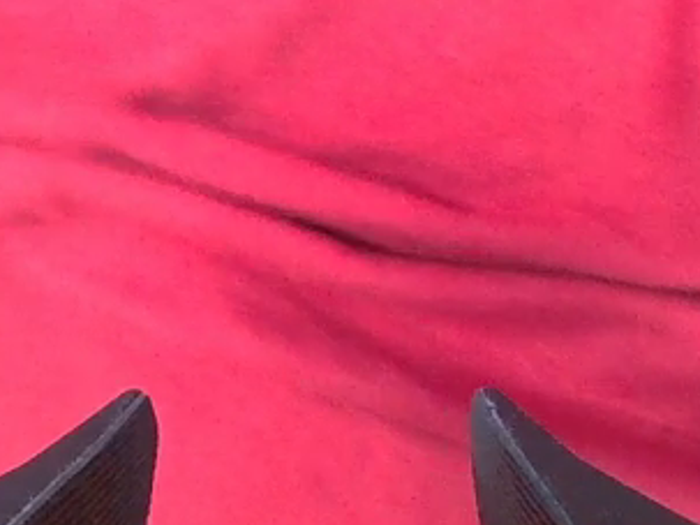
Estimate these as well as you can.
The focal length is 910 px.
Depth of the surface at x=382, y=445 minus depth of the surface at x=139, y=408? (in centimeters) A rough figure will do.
8 centimeters more distance.

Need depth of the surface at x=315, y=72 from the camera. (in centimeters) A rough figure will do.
The depth is 22 centimeters.

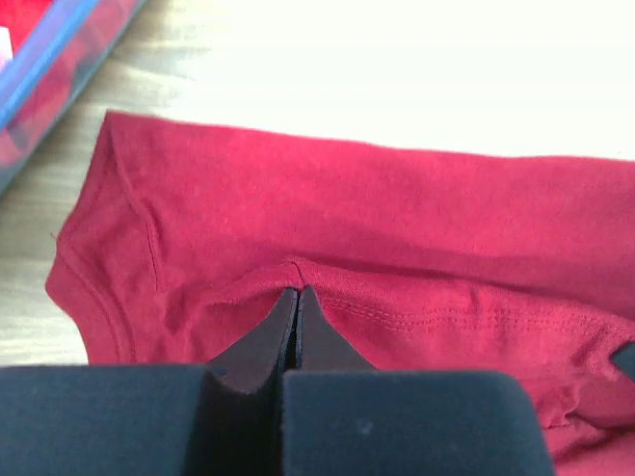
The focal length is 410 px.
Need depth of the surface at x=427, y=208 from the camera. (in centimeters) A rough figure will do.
The depth is 20 centimeters.

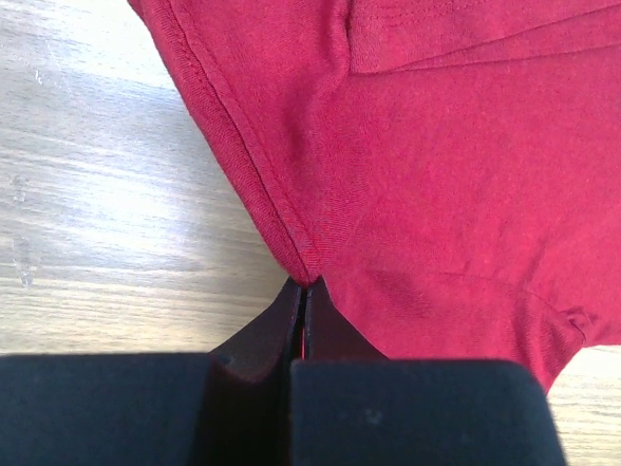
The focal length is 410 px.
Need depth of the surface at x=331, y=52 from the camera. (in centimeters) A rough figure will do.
The depth is 18 centimeters.

